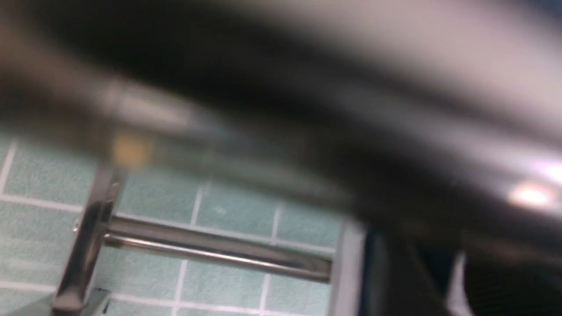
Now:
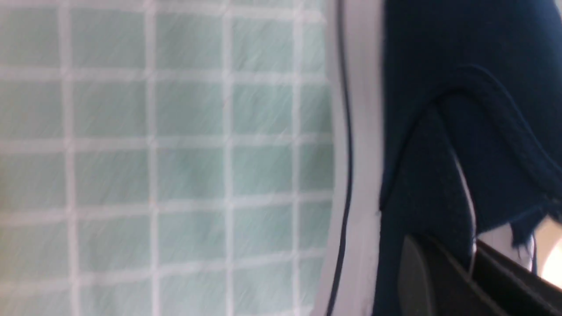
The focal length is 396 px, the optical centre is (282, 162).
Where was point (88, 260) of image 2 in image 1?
out of view
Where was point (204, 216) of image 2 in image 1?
out of view
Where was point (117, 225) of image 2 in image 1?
out of view
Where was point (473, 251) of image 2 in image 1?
on the gripper
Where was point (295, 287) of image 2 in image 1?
out of view
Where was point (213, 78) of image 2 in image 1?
out of view
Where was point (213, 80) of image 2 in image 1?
out of view
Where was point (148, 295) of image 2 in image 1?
out of view
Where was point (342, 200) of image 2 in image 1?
out of view
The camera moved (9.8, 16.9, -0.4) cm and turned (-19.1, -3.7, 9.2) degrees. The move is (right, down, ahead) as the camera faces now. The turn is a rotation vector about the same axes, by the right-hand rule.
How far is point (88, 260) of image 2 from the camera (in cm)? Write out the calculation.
Same point in image 1: out of view, so can't triangulate
Depth ≈ 24.9 cm
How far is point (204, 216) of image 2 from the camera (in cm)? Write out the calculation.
Same point in image 1: out of view, so can't triangulate
Depth ≈ 26.7 cm
